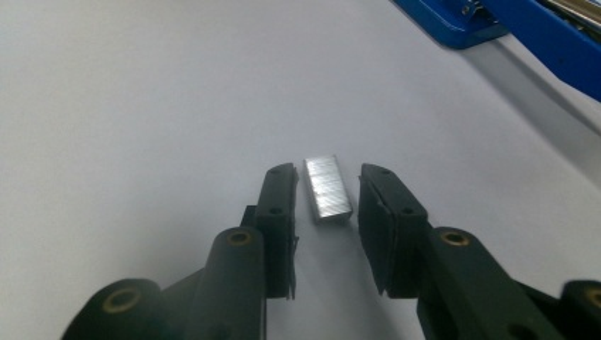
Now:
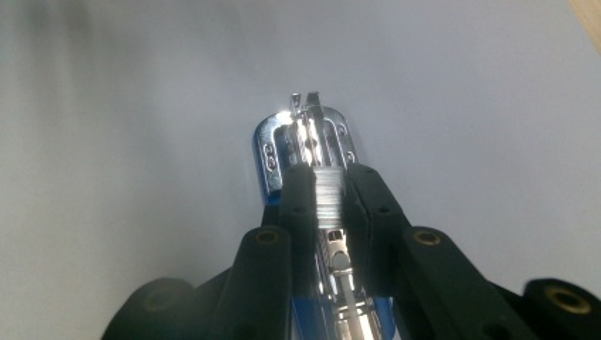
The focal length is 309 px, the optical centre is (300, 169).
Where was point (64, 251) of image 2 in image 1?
[192, 19]
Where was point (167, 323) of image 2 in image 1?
on the gripper
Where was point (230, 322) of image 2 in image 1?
on the gripper
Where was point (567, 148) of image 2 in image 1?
out of view
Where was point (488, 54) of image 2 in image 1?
out of view
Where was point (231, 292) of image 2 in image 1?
on the gripper
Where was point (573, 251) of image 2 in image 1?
out of view
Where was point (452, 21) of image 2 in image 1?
out of view
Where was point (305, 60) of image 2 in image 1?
out of view
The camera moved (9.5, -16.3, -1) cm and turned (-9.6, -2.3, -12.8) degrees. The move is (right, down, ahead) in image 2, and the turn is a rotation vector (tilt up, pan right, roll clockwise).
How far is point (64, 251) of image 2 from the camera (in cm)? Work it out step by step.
Same point in image 1: (192, 19)
Lens distortion: small
Corrected for the turn = (192, 19) rotated by (9.6, 2.3, 12.8) degrees = (240, -71)
Disparity in y = -71 - 251 = -322 px
Pixels from centre = -71 - 169 = -240 px
Depth = (focal length * move down - pixels from centre * move ahead) / disparity = (309 * (-16.3) - (-240) * (-1)) / (-322) = (-5036.7 - 240) / (-322) = -5276.7 / (-322) = 16.4 cm
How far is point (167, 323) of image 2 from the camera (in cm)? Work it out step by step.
Same point in image 1: it moves with the camera, so can't triangulate
Depth by eye: about 5.3 cm
